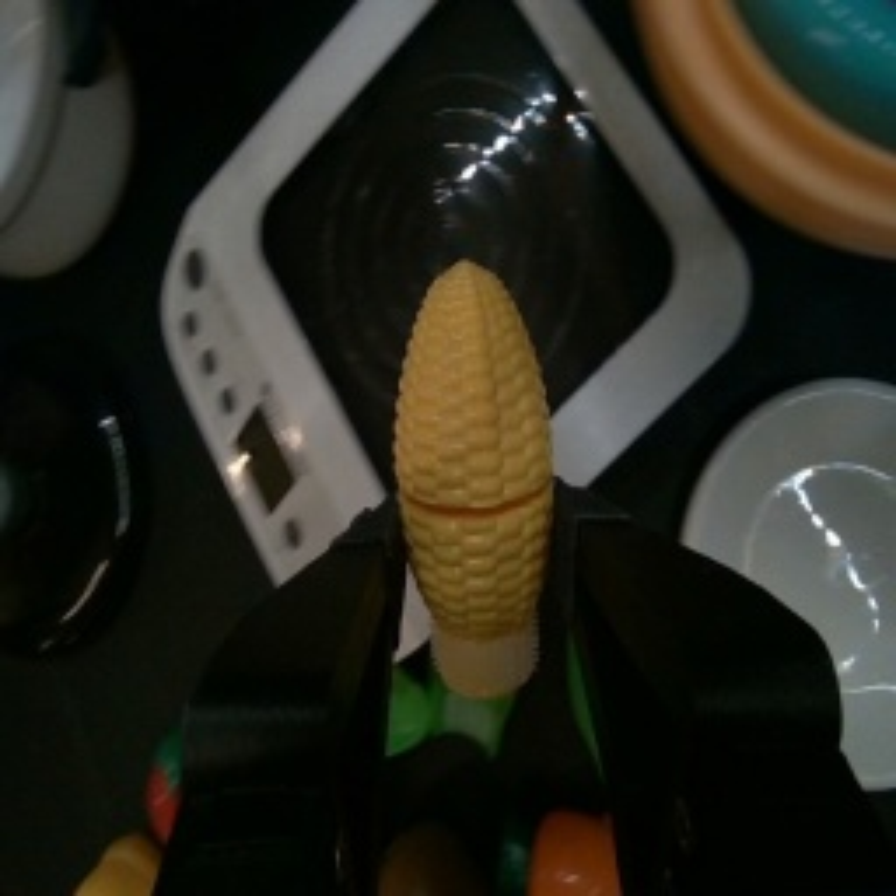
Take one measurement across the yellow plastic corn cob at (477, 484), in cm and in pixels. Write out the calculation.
Physical size ~ 3.5 cm
Opposite edges: (397, 484), (551, 484)
Size in the image = 551 - 397 = 154 px
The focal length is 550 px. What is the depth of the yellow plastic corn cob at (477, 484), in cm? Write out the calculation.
Depth = focal length * physical size / size in the image = 550 * 3.5 / 154 = 12.5 cm
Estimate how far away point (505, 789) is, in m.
0.214
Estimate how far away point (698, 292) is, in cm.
20.7
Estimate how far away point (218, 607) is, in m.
0.245
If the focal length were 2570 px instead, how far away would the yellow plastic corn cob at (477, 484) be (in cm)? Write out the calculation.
Depth = focal length * physical size / size in the image = 2570 * 3.5 / 154 = 58.4 cm
